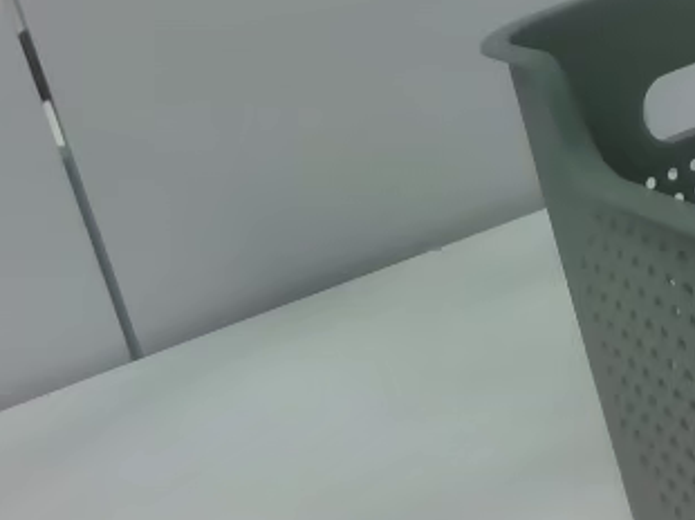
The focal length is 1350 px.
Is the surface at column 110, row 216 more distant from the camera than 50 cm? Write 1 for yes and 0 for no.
1
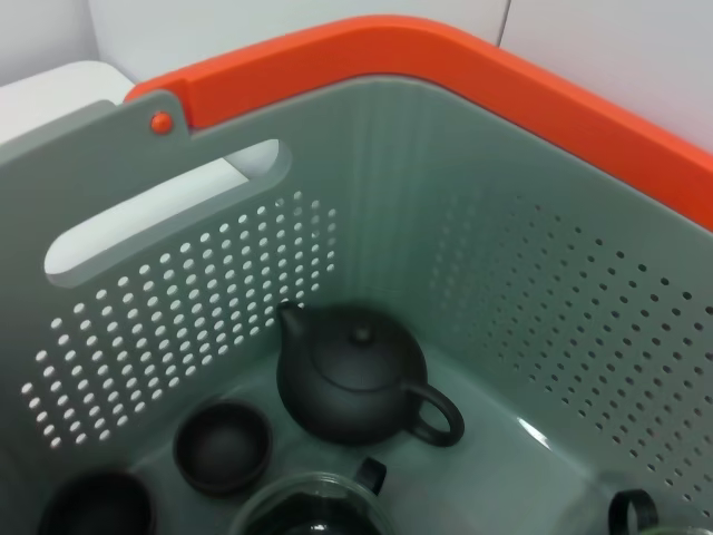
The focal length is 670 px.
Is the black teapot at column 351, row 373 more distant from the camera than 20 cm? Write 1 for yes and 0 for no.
1
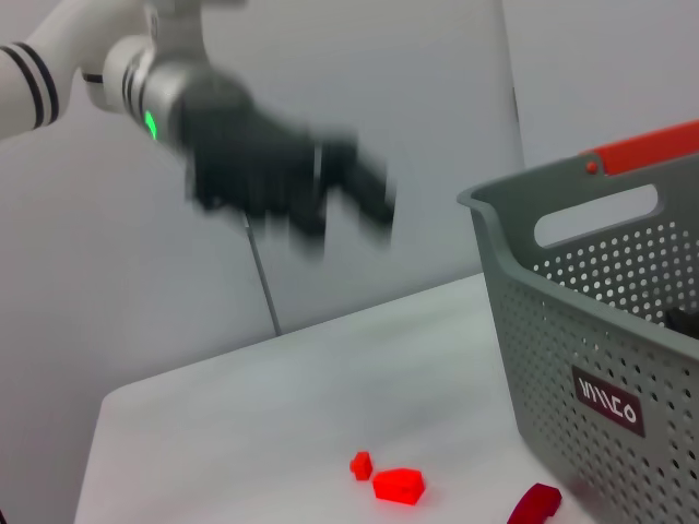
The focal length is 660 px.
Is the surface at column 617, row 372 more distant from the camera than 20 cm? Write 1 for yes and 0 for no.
1
